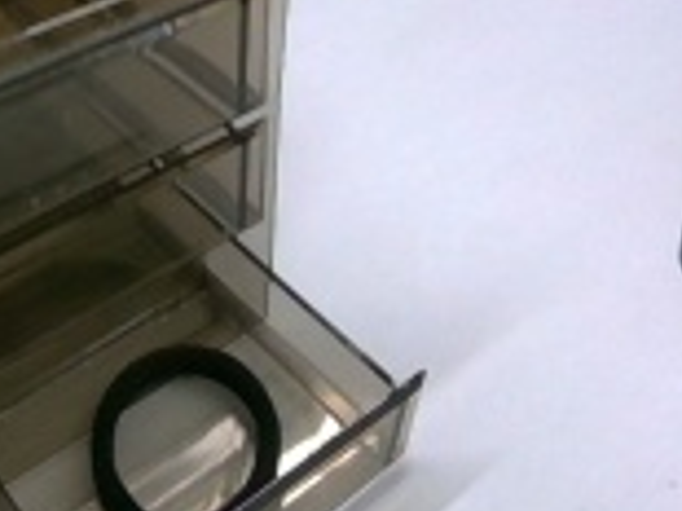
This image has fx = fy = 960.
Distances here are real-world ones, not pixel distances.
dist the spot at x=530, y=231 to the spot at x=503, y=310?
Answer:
3.2 cm
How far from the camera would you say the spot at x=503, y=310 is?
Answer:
26.0 cm
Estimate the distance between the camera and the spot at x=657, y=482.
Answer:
23.0 cm
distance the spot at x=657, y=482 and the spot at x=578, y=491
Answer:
1.8 cm
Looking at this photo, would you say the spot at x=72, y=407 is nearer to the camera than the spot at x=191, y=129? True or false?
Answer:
false
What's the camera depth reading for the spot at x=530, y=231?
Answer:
28.2 cm
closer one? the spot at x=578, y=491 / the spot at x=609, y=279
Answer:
the spot at x=578, y=491
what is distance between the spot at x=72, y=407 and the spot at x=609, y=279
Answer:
14.6 cm
